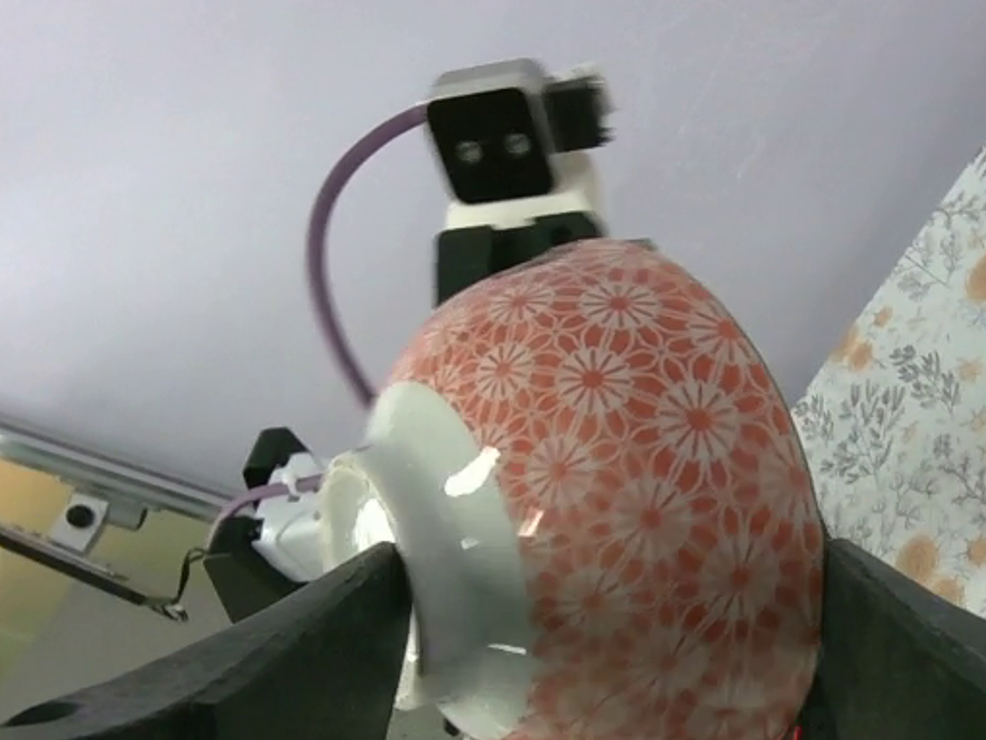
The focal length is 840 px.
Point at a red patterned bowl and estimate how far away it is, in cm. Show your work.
Position in the image: (629, 673)
Edge pixels: (419, 626), (791, 424)
Apparent size = √((791 - 419)² + (626 - 424)²) = 423 px
Real size ≈ 7.1 cm
Depth = focal length · real size / apparent size = 840 · 7.1 / 423 = 14.1 cm
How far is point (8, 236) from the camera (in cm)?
70.1
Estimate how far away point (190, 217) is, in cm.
70.5
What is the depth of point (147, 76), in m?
0.642
